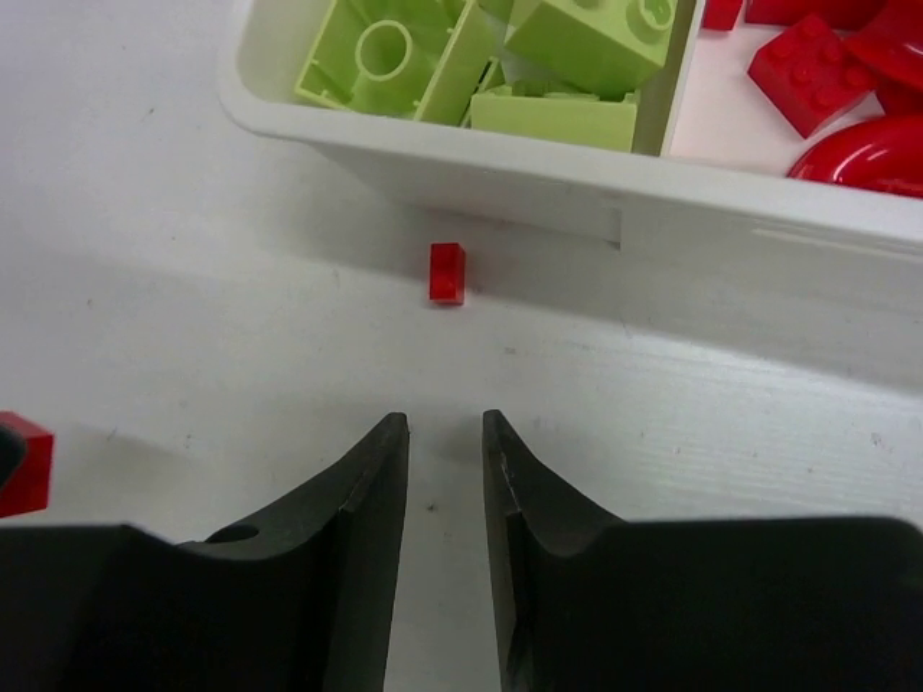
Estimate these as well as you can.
- Camera's-eye view: which sideways move, right or left, would risk hitting the small red square lego located at (23,496)?
= left
- Ignoring the half of the frame that the small red square lego located at (23,496) is in, which half remains to look at, left or right?
= right
